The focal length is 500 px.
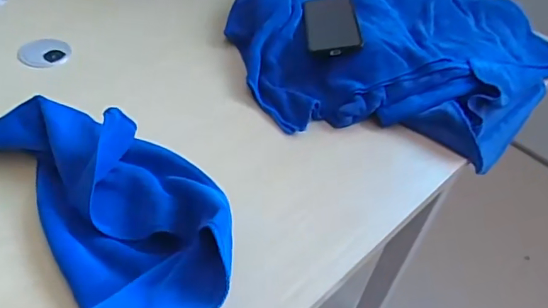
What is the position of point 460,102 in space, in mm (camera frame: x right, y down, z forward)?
(251, -70, 680)

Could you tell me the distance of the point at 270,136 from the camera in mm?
651

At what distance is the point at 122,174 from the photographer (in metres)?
0.525

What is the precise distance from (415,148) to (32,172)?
18.34 inches

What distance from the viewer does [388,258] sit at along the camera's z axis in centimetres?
113.7

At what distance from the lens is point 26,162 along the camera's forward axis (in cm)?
54.7

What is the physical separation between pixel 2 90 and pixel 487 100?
2.153 feet

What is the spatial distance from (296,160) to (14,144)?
0.316m

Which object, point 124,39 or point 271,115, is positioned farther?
point 124,39

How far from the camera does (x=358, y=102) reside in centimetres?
65.9

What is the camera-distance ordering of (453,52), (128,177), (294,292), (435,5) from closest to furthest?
(294,292) → (128,177) → (453,52) → (435,5)

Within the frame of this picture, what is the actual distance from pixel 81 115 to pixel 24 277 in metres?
0.182

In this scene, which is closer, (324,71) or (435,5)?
(324,71)

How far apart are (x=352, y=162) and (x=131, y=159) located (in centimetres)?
25.6

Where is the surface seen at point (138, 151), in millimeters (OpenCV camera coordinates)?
(-147, -3, 536)

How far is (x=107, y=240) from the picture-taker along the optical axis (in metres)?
0.468

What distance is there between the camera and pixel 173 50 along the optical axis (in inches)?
31.58

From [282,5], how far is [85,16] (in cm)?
33.9

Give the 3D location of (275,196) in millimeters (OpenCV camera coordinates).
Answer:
(2, 49, 573)

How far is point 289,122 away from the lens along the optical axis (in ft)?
2.142

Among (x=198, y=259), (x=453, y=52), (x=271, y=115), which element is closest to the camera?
(x=198, y=259)

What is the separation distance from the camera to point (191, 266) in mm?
417
